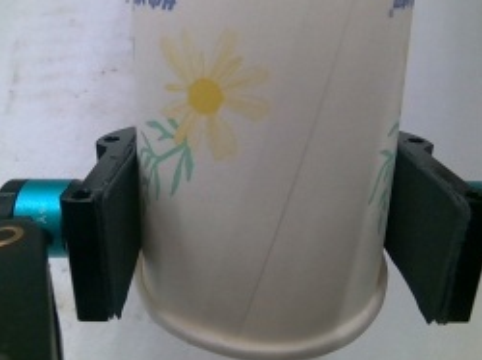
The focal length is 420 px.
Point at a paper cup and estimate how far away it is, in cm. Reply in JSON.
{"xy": [274, 2], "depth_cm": 6.9}
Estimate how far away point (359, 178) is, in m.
0.08
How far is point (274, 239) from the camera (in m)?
0.08
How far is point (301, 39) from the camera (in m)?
0.07
